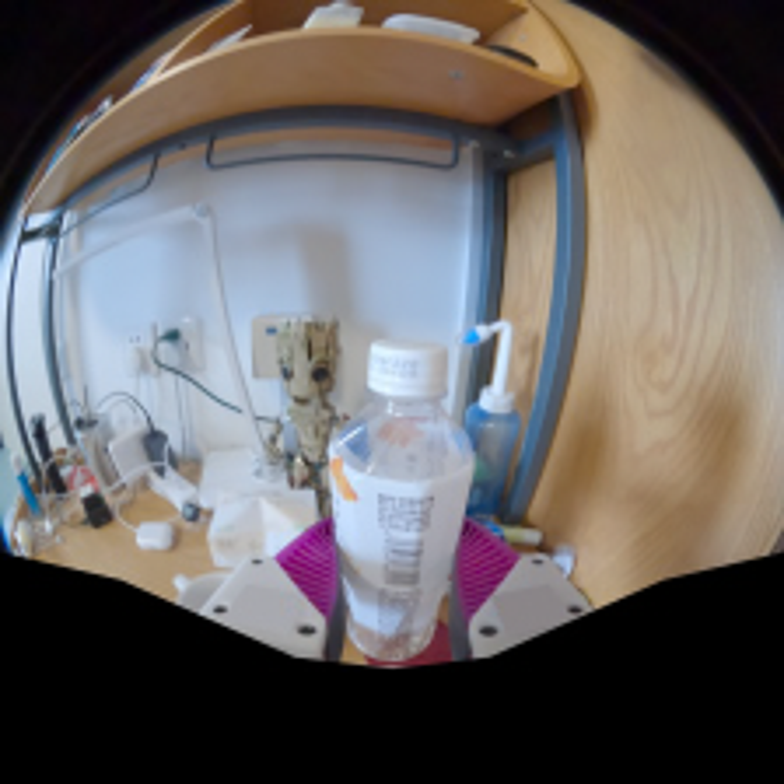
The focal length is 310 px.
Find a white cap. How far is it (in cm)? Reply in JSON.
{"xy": [407, 365], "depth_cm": 9.2}
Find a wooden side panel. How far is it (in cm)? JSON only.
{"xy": [649, 316], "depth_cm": 17.9}
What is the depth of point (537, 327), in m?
0.343
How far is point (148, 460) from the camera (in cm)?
34.0
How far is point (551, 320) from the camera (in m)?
0.275
